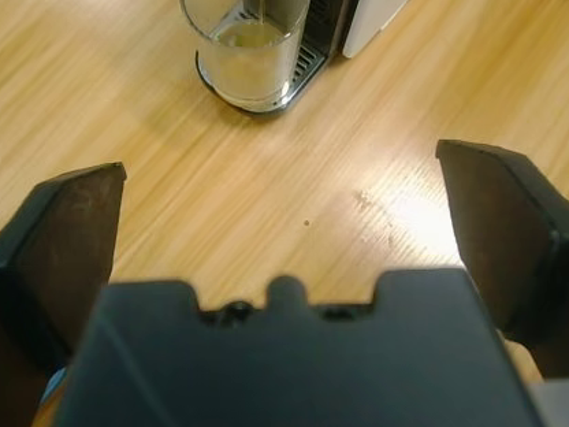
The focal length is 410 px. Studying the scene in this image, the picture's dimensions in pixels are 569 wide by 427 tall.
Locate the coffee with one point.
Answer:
[244, 40]

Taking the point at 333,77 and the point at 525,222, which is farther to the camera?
the point at 333,77

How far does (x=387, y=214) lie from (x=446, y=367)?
272mm

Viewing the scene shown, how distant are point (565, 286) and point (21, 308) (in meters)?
0.103

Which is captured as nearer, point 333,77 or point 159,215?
point 159,215

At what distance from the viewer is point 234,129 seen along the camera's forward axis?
1.037ft

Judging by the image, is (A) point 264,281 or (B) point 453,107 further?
(B) point 453,107

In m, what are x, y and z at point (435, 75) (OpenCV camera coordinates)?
(0.125, -0.114, 0.333)

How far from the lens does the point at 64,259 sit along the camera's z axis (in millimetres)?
88

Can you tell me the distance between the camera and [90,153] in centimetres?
30.6

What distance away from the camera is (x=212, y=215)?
0.997ft

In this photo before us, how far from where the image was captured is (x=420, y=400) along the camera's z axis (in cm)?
4.5

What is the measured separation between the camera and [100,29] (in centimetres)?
32.3

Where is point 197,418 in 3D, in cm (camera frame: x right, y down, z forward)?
(-0.9, 2.2, 4.4)

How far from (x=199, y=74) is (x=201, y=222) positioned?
112 millimetres

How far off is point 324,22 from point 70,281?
0.244 metres

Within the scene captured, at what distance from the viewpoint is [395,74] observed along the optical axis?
33.2 cm

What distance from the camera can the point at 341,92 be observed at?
327 mm
